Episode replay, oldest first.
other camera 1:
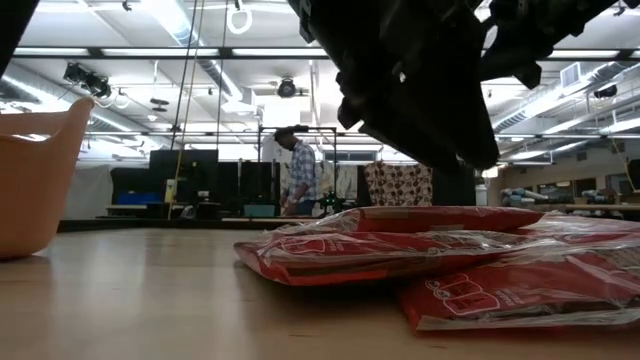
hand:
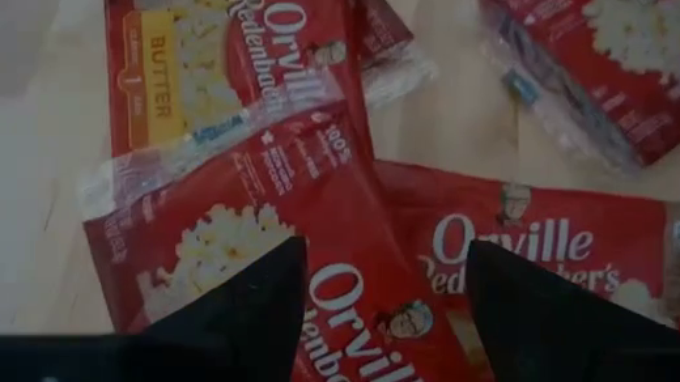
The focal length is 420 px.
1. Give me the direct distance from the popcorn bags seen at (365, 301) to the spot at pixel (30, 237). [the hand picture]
Approx. 15.1 cm
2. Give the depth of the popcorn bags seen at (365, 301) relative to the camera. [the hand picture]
Approx. 13.4 cm
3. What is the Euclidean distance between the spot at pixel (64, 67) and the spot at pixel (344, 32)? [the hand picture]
Approx. 14.7 cm
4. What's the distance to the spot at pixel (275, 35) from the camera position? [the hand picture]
Approx. 17.5 cm
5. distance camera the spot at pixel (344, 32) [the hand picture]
Approx. 17.5 cm
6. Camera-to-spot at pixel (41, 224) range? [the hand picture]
Approx. 18.7 cm
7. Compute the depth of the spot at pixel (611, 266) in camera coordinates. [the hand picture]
Approx. 14.4 cm
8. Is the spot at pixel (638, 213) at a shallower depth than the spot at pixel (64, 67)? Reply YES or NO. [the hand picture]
YES
